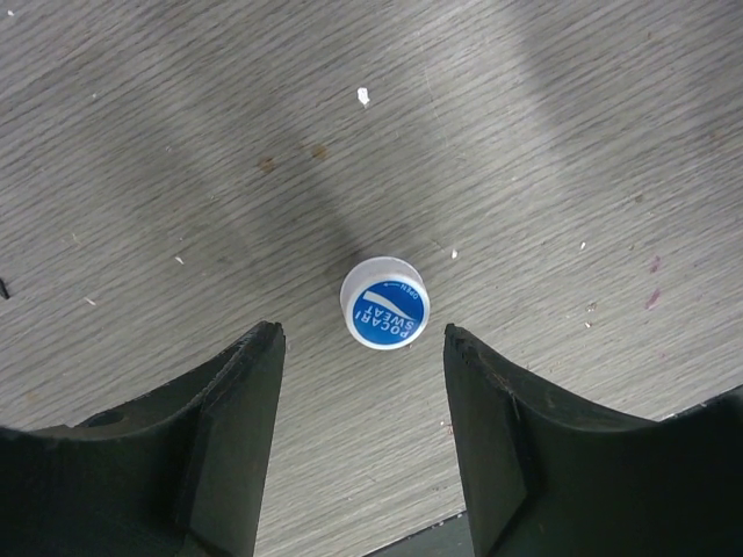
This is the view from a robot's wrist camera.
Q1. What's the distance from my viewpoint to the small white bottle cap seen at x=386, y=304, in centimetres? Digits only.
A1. 15

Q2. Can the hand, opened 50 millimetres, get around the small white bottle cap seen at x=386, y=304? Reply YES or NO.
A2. YES

